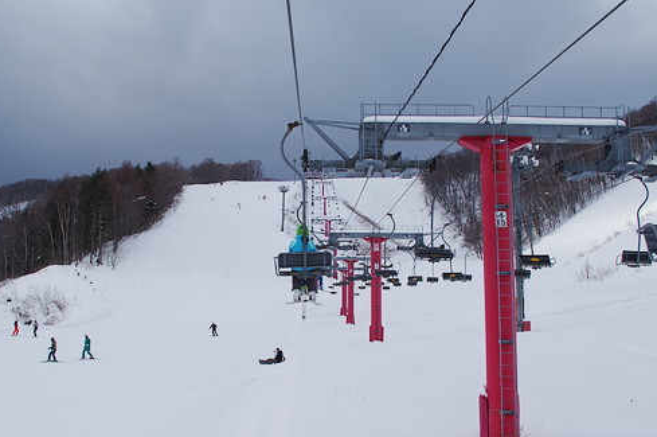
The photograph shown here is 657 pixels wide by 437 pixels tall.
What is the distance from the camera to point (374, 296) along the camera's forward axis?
98.0ft

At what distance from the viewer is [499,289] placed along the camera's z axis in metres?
9.30

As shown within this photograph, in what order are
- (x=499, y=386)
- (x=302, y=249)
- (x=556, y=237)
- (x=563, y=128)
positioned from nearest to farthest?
(x=499, y=386), (x=563, y=128), (x=302, y=249), (x=556, y=237)

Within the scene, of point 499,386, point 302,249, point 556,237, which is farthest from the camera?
point 556,237

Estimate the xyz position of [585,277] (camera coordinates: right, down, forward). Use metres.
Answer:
(18.52, 4.39, 41.40)

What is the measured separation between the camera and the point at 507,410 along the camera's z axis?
8.60 metres

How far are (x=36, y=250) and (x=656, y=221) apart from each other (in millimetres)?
65969

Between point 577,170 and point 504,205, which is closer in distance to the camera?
point 504,205

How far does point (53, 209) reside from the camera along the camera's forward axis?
6566 cm

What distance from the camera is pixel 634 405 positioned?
34.4 ft

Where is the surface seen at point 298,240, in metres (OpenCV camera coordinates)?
(-1.27, 0.93, 23.12)

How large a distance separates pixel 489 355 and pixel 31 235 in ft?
243

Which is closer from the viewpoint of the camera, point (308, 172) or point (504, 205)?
point (504, 205)

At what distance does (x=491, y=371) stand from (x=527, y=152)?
47.1 ft

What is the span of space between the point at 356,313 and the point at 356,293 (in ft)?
47.1

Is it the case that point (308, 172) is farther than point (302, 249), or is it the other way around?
point (302, 249)

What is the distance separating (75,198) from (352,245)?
41599 millimetres

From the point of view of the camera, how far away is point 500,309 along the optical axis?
9.25 m

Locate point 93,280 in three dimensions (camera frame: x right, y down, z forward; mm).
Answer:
(-22544, 5906, 50528)

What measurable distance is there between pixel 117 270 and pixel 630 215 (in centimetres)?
5257

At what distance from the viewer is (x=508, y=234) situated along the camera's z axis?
9566 millimetres

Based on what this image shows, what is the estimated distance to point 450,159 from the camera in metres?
82.4

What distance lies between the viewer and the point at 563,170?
48.6ft
